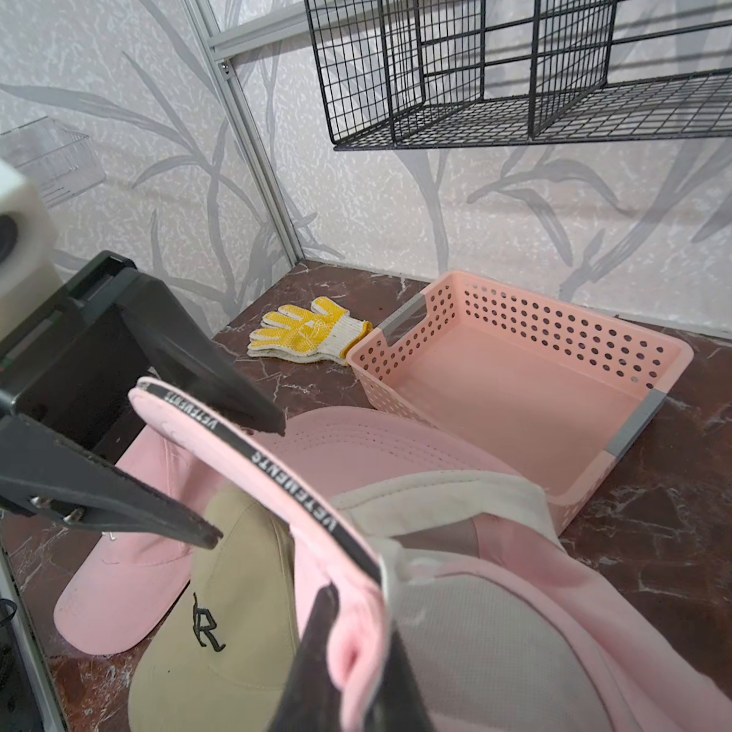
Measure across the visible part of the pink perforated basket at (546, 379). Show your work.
Actual size ≈ 29.9 cm
Opposite edges: (415, 298), (631, 443)
Size in the image = √((631 − 415)² + (443 − 298)²) = 260 px
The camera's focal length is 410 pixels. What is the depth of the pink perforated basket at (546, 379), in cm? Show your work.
Distance = focal length × actual size ÷ size in the image = 410 × 29.9 ÷ 260 = 47.1 cm
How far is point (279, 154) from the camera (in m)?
0.815
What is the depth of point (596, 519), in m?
0.383
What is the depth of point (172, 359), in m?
0.180
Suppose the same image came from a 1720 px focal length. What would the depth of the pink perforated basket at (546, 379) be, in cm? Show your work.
Distance = focal length × actual size ÷ size in the image = 1720 × 29.9 ÷ 260 = 197.8 cm
